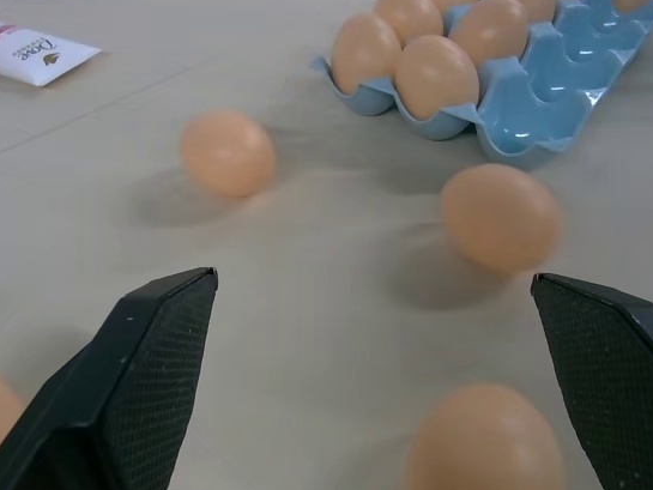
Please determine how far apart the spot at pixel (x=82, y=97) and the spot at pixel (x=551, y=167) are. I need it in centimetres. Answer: 28.6 cm
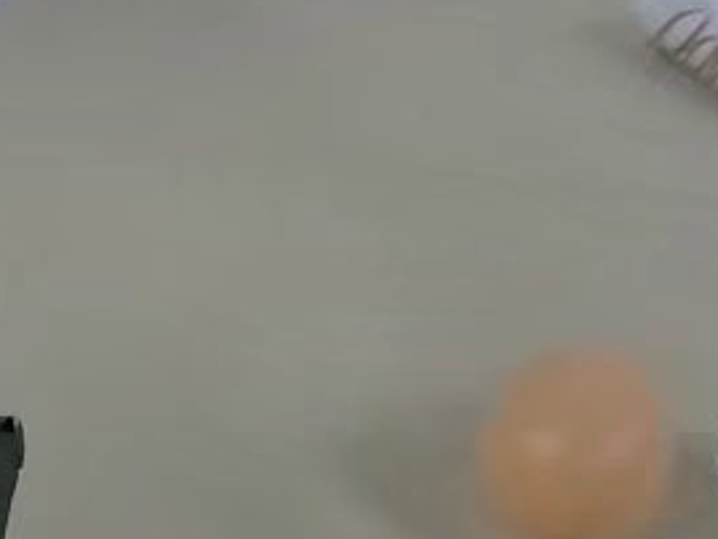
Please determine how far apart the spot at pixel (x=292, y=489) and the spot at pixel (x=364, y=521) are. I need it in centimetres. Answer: 1.6 cm
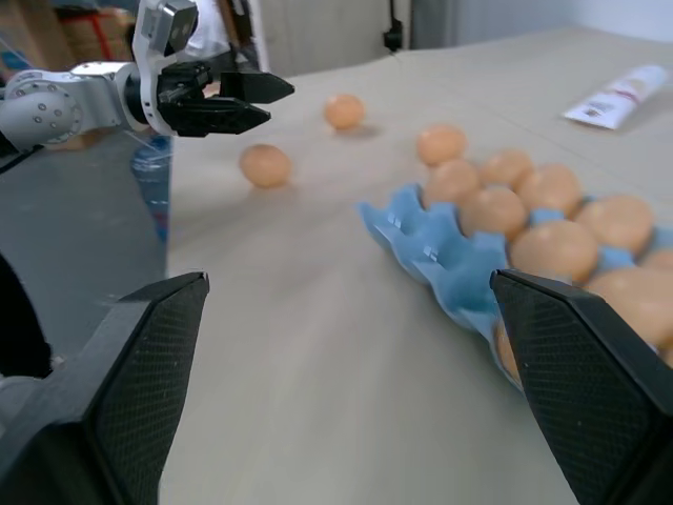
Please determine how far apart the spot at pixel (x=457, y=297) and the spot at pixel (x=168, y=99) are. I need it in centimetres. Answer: 27.7 cm
